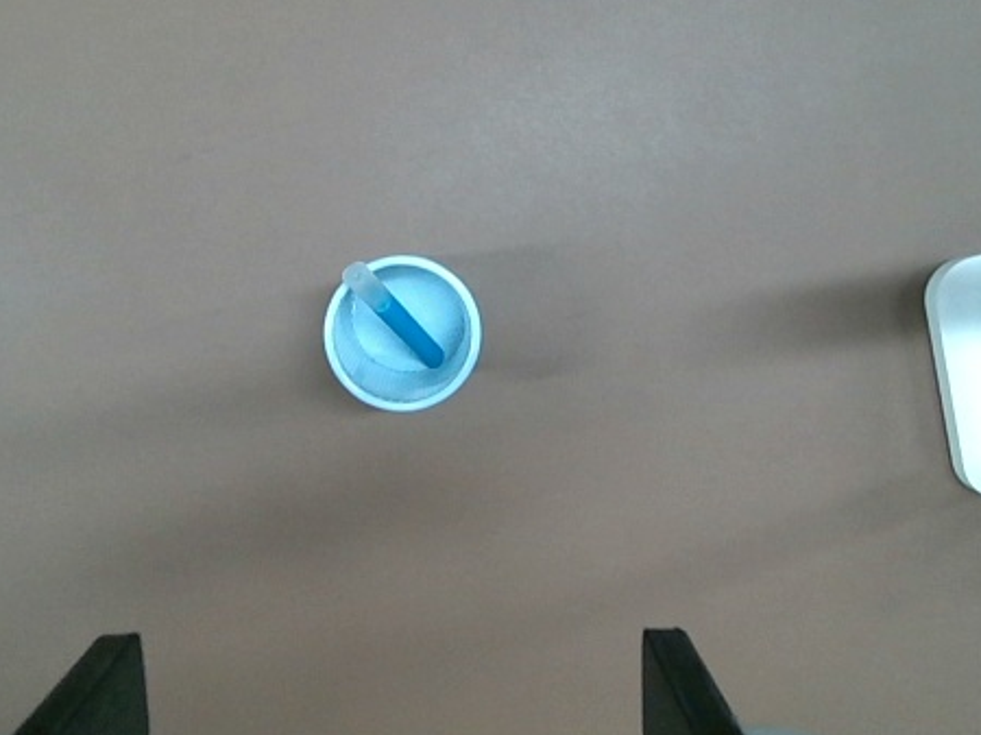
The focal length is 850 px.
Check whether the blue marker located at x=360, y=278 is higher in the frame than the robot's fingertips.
yes

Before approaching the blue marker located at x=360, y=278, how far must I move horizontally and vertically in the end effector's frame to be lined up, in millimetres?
left by 36 mm, up by 57 mm

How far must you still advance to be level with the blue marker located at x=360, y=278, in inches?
roughly 12.4 in

